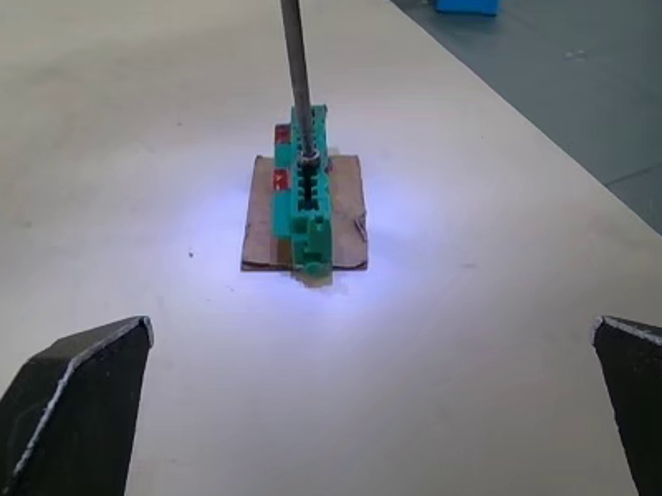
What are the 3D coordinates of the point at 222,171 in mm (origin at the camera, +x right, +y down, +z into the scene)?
(-28, -19, 168)

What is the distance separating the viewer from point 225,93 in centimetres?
19.7

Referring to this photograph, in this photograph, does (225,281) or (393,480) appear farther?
(225,281)

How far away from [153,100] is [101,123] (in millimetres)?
17

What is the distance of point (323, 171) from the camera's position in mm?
146

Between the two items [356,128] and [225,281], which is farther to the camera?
[356,128]

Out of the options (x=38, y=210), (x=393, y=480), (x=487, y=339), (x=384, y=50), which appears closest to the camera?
(x=393, y=480)

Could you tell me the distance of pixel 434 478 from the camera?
0.343 feet

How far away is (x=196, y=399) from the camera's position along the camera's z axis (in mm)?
116

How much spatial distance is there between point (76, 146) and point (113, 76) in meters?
0.038

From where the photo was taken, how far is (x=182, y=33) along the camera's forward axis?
226 millimetres

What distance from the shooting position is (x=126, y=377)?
0.097 meters

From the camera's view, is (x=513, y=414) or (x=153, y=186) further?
(x=153, y=186)

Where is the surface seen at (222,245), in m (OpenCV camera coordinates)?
(-0.024, 0.000, 0.147)

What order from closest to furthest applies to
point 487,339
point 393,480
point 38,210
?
point 393,480, point 487,339, point 38,210

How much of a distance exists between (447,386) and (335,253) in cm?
4.0

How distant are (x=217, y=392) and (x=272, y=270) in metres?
0.033

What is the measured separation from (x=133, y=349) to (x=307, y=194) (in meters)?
0.055

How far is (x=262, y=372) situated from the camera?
12.1cm

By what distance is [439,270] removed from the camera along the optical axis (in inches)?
5.56

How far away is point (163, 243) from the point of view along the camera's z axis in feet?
0.486

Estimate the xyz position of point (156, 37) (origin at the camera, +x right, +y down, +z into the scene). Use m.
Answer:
(-0.059, -0.071, 0.224)

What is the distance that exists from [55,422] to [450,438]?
67 mm
